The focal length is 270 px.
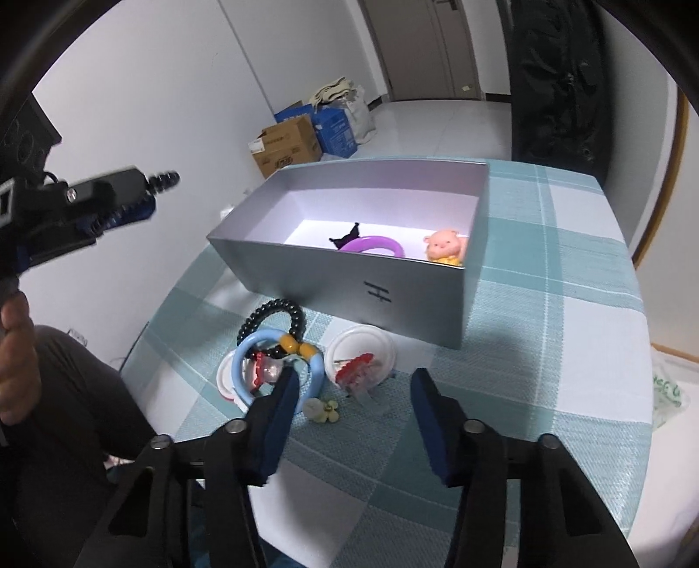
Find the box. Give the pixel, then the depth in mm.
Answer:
(350, 280), 134 mm

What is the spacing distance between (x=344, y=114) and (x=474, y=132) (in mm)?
744

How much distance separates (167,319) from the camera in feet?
0.775

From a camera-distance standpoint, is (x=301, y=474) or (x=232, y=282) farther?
(x=232, y=282)

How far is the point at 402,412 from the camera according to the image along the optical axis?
0.129 metres

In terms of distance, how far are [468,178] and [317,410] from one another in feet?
0.545

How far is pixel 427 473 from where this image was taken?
0.347ft

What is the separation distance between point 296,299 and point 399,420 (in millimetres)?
107

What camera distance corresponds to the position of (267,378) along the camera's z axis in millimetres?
144

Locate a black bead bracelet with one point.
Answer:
(280, 308)

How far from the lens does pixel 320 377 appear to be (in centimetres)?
14.9

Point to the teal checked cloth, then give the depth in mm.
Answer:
(546, 350), 122 mm

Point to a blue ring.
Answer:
(245,369)

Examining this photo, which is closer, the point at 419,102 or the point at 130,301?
the point at 130,301

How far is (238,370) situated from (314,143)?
118.8 centimetres

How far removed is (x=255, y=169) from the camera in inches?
44.28

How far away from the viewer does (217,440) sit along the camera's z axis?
64mm

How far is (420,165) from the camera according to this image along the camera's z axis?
161 millimetres

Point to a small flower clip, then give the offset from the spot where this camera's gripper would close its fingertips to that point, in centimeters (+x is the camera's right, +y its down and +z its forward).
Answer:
[326, 411], offset (-1.7, 2.1, 0.6)

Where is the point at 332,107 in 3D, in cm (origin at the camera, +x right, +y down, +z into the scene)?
(-13.0, -105.3, 116.8)

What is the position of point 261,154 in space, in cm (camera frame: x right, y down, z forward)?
(-41.9, -65.5, 100.7)

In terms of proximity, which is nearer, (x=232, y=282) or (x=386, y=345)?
(x=386, y=345)
